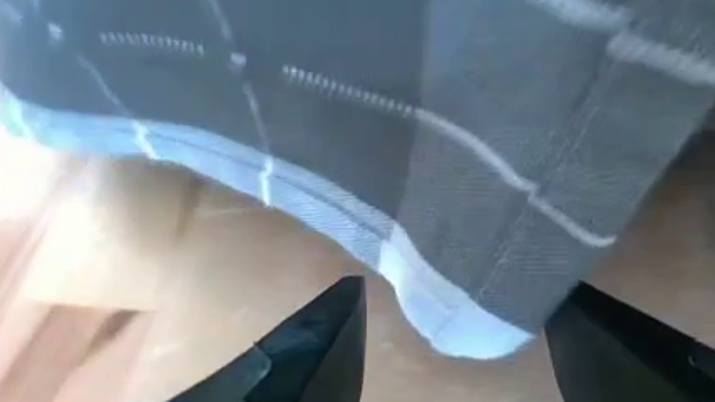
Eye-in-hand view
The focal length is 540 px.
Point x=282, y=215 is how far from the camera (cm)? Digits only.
15.9

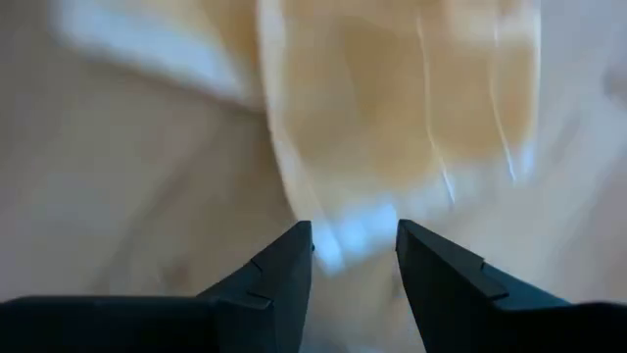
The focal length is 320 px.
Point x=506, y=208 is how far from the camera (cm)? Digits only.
19.1

